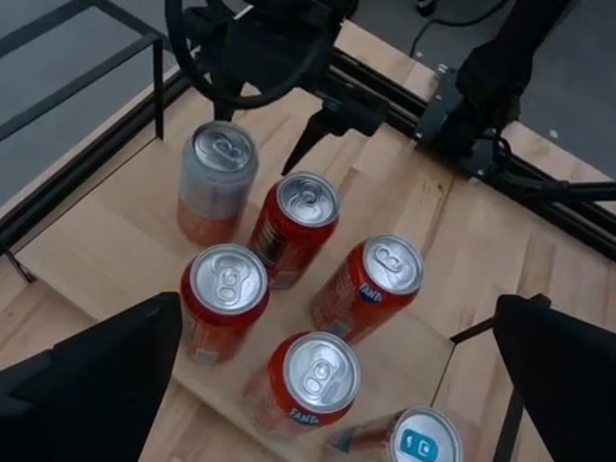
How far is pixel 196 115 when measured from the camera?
60.8 centimetres

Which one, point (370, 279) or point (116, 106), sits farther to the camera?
point (116, 106)

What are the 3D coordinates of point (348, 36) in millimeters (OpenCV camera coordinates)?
(71, -338, 792)

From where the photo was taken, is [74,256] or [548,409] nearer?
[548,409]

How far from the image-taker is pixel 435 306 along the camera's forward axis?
56.4 cm

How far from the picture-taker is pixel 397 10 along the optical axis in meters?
2.363

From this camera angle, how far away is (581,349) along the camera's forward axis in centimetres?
7.9

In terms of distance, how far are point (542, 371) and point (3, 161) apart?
1649 millimetres

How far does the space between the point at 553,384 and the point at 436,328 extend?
0.482 meters

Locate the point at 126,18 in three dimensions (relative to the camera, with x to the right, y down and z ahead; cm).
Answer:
(-75.6, -88.4, 187.4)

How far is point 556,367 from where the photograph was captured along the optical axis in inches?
3.35

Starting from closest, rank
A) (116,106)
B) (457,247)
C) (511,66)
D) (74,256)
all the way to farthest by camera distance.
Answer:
(74,256), (511,66), (457,247), (116,106)

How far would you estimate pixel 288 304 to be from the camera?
0.459 metres

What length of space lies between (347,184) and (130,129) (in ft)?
0.940

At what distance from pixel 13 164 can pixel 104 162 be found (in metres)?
1.114

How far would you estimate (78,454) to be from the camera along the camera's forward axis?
0.215ft

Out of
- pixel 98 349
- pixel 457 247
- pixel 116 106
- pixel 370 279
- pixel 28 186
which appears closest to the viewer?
pixel 98 349

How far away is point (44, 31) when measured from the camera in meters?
1.708

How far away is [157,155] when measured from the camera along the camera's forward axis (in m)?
0.506

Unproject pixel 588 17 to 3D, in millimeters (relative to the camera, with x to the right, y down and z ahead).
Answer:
(1829, -1392, 2962)

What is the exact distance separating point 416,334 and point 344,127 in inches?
9.52

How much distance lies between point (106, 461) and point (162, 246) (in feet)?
1.296

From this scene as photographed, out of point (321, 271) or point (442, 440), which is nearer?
point (442, 440)
